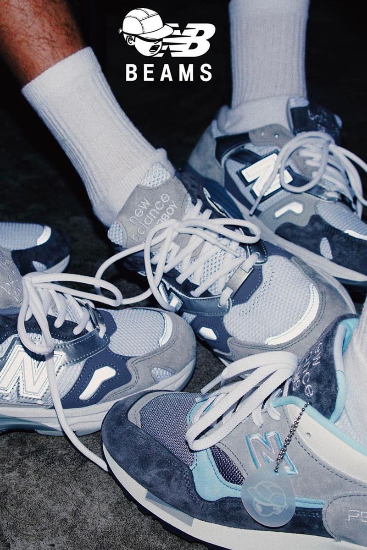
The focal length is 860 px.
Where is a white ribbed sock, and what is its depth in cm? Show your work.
Location: (93, 130)
Edges: (55, 64), (127, 196)
Size in pixels = sqrt((127 - 55)**2 + (196 - 64)**2) = 150 px
Real size ~ 13.2 cm
Depth = focal length * real size / size in pixels = 860 * 13.2 / 150 = 75.7 cm
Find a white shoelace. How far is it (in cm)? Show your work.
Location: (41, 309)
Edges: (55, 274), (87, 457)
Size in pixels = sqrt((87 - 55)**2 + (457 - 274)**2) = 186 px
Real size ~ 14.7 cm
Depth = focal length * real size / size in pixels = 860 * 14.7 / 186 = 68.0 cm
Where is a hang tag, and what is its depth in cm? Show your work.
Location: (269, 496)
Edges: (259, 467), (279, 526)
Size in pixels = sqrt((279 - 259)**2 + (526 - 467)**2) = 62 px
Real size ~ 4.4 cm
Depth = focal length * real size / size in pixels = 860 * 4.4 / 62 = 61.0 cm
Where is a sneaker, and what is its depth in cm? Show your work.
Location: (221, 272)
Edges: (120, 211), (319, 333)
Size in pixels = sqrt((319 - 120)**2 + (333 - 211)**2) = 233 px
Real size ~ 20.1 cm
Depth = focal length * real size / size in pixels = 860 * 20.1 / 233 = 74.2 cm
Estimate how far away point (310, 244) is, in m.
0.82
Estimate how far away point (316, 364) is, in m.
0.59
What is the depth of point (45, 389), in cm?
68.3
